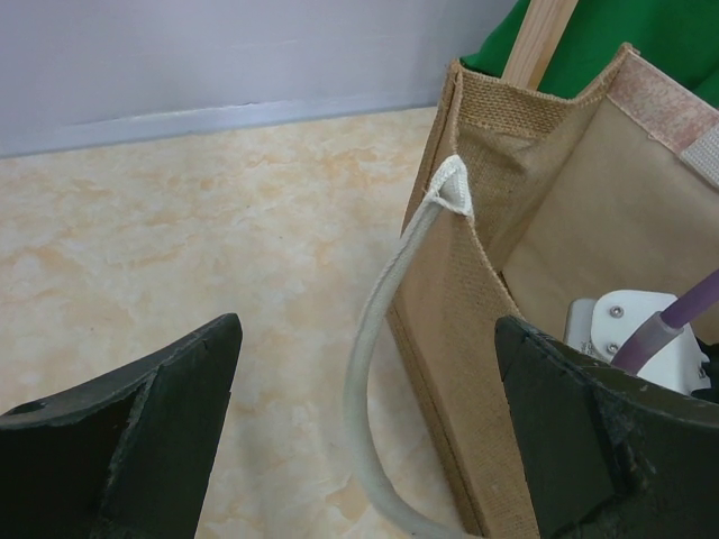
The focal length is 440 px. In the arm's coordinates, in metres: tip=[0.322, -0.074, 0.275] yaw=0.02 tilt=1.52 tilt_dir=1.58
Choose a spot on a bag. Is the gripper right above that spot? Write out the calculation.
Bag: pixel (592, 185)
Going straight down, the gripper lands at: (342, 484)
Gap right in the picture ≈ 0.168 m
Gap up in the picture ≈ 0.166 m
Picture right, in the arm's axes = (cos(yaw), sin(yaw)) = (cos(0.02), sin(0.02)) = (1.000, 0.020)
Picture up, in the arm's axes = (-sin(yaw), cos(yaw)) = (-0.020, 1.000)
Move = gap right × picture right + gap up × picture up = 0.168 × (1.000, 0.020) + 0.166 × (-0.020, 1.000) = (0.165, 0.169) m
Target = tip + move = (0.322, -0.074) + (0.165, 0.169) = (0.487, 0.095) m
Length of the move = √(0.165² + 0.169²) = 0.236 m
Lined up (within 0.02 m)? 0.236 ≥ 0.02, so no
